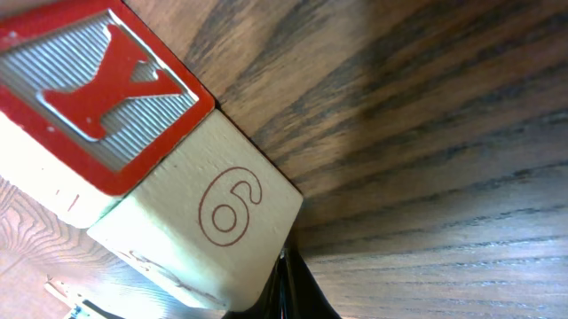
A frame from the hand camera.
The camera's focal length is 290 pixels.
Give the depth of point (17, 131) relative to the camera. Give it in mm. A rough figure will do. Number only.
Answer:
41
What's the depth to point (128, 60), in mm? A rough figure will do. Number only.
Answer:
52
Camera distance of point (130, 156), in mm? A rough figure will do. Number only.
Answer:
49
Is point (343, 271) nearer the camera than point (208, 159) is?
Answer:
No.
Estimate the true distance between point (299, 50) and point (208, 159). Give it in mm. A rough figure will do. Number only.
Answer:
27
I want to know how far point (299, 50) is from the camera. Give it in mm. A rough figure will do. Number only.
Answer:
52
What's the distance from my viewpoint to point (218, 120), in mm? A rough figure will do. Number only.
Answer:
62
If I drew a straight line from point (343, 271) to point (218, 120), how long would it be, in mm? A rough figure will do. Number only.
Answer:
67
